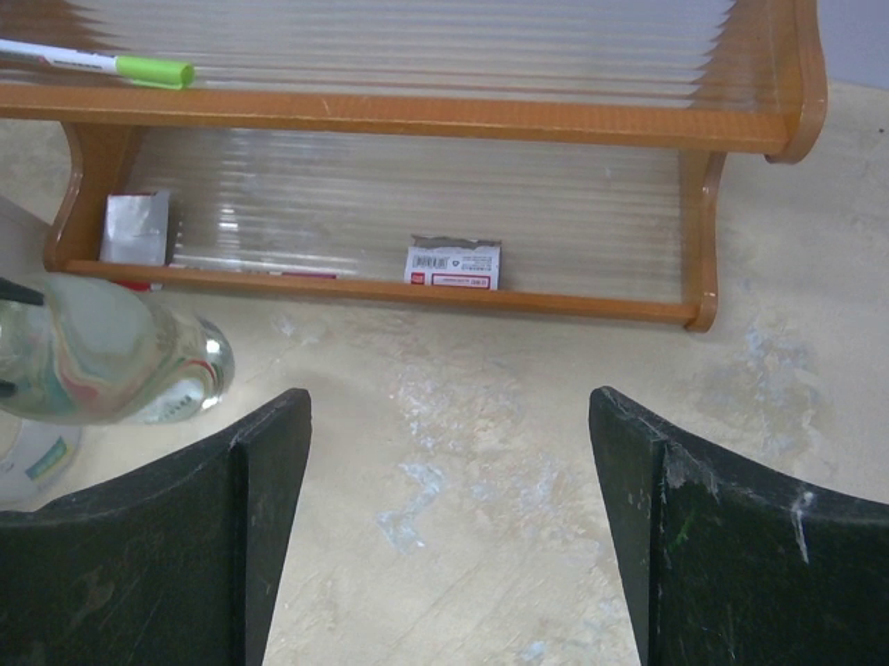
Taking its longest dimension, the small carton located at (x=452, y=261) measures about 0.070 metres.
In the real scene, the small carton located at (x=452, y=261) and the green-capped marker located at (x=97, y=63) are separated by 0.242 metres, point to point.
